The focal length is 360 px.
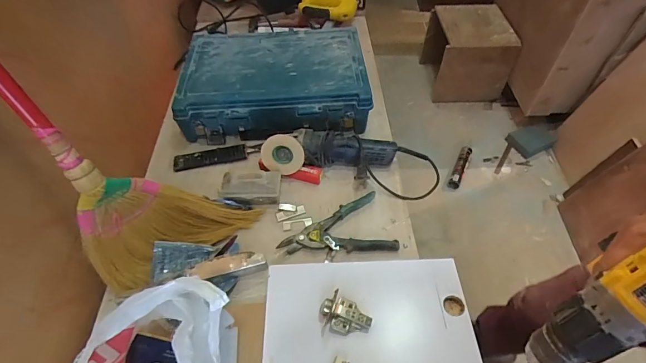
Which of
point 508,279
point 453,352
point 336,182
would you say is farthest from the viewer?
point 508,279

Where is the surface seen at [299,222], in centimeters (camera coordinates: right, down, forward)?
(-5.0, 8.8, 76.5)

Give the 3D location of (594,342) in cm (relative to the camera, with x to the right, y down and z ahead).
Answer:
(23.5, 14.0, 31.3)

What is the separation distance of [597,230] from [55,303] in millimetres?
1519

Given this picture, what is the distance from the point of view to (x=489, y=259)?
130.9 cm

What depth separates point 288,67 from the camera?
0.924m

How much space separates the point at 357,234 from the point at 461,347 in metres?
0.275

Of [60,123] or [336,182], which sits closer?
[336,182]

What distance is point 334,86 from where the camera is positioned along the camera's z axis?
2.848 feet

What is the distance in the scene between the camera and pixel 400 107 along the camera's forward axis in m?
1.767

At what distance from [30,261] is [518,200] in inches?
60.32

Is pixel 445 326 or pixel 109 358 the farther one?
pixel 445 326

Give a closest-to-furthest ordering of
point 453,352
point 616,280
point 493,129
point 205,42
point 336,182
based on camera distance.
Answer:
point 616,280, point 453,352, point 336,182, point 205,42, point 493,129

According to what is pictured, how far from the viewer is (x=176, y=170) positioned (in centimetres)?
87.3

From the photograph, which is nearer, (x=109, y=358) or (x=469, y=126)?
(x=109, y=358)

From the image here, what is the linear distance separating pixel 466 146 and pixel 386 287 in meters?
1.146

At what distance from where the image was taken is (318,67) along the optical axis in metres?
0.916

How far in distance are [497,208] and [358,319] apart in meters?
1.066

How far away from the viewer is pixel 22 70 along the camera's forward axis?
1075mm

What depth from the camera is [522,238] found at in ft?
4.422

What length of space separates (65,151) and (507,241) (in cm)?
136.6

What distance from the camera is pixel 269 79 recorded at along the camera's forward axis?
89.4 centimetres

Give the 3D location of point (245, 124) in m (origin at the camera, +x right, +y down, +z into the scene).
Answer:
(-0.191, -0.141, 0.896)
